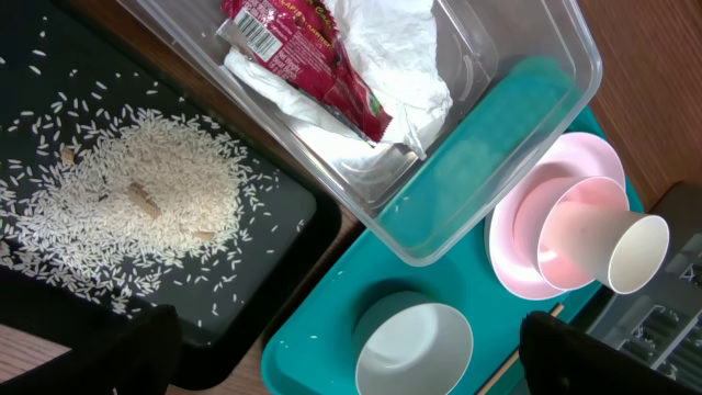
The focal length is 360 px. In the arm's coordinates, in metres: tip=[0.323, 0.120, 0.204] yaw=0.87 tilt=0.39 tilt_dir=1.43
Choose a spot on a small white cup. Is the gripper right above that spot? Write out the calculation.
Small white cup: pixel (610, 240)
Going straight down, the gripper lands at: (264, 178)
Error right in the image ≈ 0.284 m
Error up in the image ≈ -0.054 m
Image right, in the arm's axes = (cos(yaw), sin(yaw)) = (cos(0.87), sin(0.87)) = (0.645, 0.764)
Image up, in the arm's axes = (-sin(yaw), cos(yaw)) = (-0.764, 0.645)
Move = error right × image right + error up × image up = 0.284 × (0.645, 0.764) + (-0.054) × (-0.764, 0.645) = (0.224, 0.182) m
Goal = tip + move = (0.323, 0.120) + (0.224, 0.182) = (0.547, 0.302) m
Length of the move = √(0.224² + 0.182²) = 0.289 m
Lined up (within 0.02 m)? 0.289 ≥ 0.02, so no
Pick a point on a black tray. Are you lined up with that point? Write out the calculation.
Black tray: pixel (42, 311)
Going straight down, the gripper lands at: (264, 178)
Error right in the image ≈ -0.163 m
Error up in the image ≈ -0.089 m
Image right, in the arm's axes = (cos(yaw), sin(yaw)) = (cos(0.87), sin(0.87)) = (0.645, 0.764)
Image up, in the arm's axes = (-sin(yaw), cos(yaw)) = (-0.764, 0.645)
Move = error right × image right + error up × image up = -0.163 × (0.645, 0.764) + (-0.089) × (-0.764, 0.645) = (-0.037, -0.182) m
Goal = tip + move = (0.323, 0.120) + (-0.037, -0.182) = (0.286, -0.062) m
Length of the move = √((-0.037)² + (-0.182)²) = 0.186 m
Lined up (within 0.02 m)? 0.186 ≥ 0.02, so no
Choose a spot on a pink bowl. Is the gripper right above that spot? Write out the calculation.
Pink bowl: pixel (598, 191)
Going straight down, the gripper lands at: (264, 178)
Error right in the image ≈ 0.322 m
Error up in the image ≈ -0.022 m
Image right, in the arm's axes = (cos(yaw), sin(yaw)) = (cos(0.87), sin(0.87)) = (0.645, 0.764)
Image up, in the arm's axes = (-sin(yaw), cos(yaw)) = (-0.764, 0.645)
Move = error right × image right + error up × image up = 0.322 × (0.645, 0.764) + (-0.022) × (-0.764, 0.645) = (0.224, 0.232) m
Goal = tip + move = (0.323, 0.120) + (0.224, 0.232) = (0.547, 0.352) m
Length of the move = √(0.224² + 0.232²) = 0.322 m
Lined up (within 0.02 m)? 0.322 ≥ 0.02, so no
